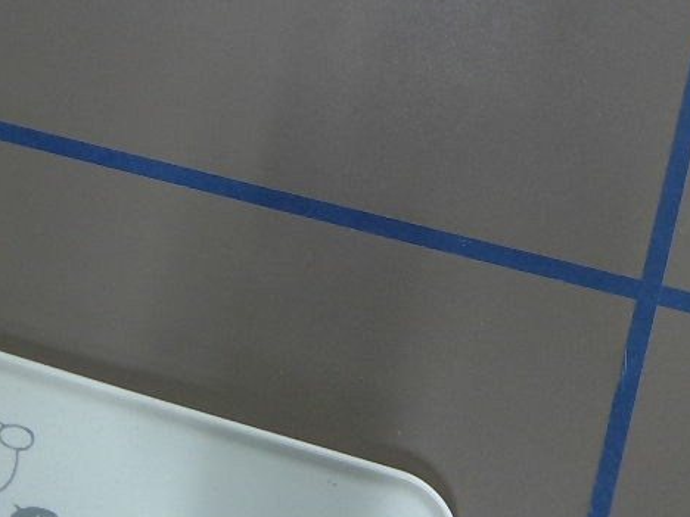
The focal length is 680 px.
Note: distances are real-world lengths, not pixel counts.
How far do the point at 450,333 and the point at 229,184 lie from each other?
137 mm

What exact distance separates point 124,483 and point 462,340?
0.609 feet

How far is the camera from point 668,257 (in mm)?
343

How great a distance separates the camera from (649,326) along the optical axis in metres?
0.342

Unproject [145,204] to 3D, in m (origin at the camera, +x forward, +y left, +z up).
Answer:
(0.356, 0.106, 0.029)

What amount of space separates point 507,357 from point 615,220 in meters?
0.088

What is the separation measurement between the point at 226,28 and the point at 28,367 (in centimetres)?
20.6

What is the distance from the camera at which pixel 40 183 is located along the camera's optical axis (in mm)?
359

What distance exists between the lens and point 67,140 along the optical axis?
35.9cm

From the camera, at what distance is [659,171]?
34.4 centimetres

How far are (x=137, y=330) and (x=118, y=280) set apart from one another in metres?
0.028

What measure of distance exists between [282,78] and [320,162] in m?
0.050

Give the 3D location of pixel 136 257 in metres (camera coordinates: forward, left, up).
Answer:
(0.356, 0.110, 0.001)

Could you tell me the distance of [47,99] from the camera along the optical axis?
1.184ft

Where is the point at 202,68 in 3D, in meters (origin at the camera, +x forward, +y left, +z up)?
(0.357, 0.076, 0.102)

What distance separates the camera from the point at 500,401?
344mm

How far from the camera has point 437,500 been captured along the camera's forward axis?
33.7cm

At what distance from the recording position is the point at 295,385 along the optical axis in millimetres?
349
